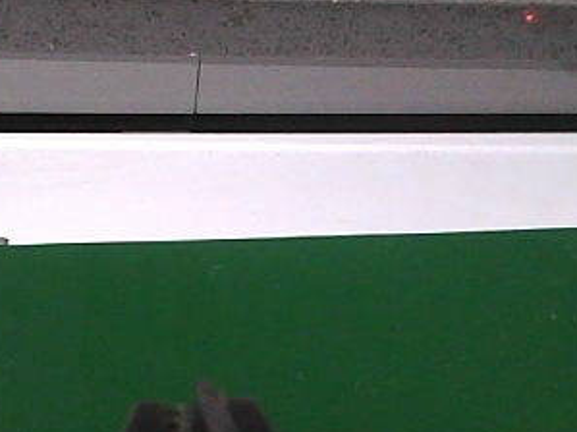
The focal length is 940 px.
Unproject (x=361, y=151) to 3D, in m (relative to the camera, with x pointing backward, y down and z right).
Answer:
(-0.615, -0.041, 0.046)

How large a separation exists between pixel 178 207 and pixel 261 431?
446 mm

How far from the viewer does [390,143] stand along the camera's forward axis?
2.050 ft

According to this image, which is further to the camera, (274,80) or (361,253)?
(274,80)

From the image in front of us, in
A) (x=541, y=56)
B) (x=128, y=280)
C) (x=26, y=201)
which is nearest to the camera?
(x=128, y=280)

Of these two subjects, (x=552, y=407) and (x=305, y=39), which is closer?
(x=552, y=407)

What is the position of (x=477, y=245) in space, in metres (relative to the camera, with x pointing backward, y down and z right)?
(-0.448, 0.014, 0.086)

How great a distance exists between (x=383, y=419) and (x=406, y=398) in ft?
0.049

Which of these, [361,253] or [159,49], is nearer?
[361,253]

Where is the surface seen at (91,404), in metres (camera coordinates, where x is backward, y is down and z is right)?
(-0.346, 0.070, -0.073)

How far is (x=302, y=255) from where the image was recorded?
1.399 feet

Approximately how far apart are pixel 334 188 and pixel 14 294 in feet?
0.810

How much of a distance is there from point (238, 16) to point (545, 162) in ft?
0.725

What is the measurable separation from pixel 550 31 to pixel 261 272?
0.942 feet

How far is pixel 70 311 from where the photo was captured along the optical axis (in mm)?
382

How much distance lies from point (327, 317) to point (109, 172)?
0.723 feet

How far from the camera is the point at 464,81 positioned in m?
0.630

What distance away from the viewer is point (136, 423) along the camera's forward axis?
10.9 centimetres

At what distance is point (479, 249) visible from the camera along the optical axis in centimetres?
44.5

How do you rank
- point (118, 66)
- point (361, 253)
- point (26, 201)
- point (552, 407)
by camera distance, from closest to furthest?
1. point (552, 407)
2. point (361, 253)
3. point (26, 201)
4. point (118, 66)

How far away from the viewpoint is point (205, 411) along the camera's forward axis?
4.44 inches

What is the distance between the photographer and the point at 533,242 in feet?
1.492

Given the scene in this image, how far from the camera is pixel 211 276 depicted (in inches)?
16.10
